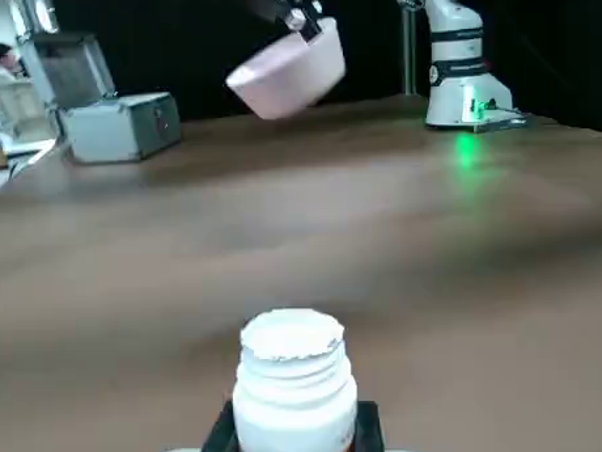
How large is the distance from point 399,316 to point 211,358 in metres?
0.158

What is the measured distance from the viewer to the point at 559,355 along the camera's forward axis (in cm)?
34.6

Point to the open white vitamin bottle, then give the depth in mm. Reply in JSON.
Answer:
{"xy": [295, 426], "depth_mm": 119}

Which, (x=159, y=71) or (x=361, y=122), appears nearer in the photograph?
(x=361, y=122)

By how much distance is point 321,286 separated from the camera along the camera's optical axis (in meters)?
0.490

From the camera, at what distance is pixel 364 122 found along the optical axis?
1.340 metres

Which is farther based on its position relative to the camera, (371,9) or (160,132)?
(371,9)

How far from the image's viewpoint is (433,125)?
1186mm

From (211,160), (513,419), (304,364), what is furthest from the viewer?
(211,160)

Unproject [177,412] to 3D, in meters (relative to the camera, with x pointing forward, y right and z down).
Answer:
(0.339, -0.083, 0.126)

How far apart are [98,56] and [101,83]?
0.070 meters

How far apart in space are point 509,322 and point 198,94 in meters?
1.477

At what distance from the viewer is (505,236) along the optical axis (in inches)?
21.78

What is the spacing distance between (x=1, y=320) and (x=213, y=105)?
1.306 metres

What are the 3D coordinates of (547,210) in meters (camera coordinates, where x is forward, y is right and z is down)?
(0.612, 0.305, -0.020)

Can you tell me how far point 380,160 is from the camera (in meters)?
0.939

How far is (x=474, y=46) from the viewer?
3.634 ft

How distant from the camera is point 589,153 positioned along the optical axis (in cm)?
83.8
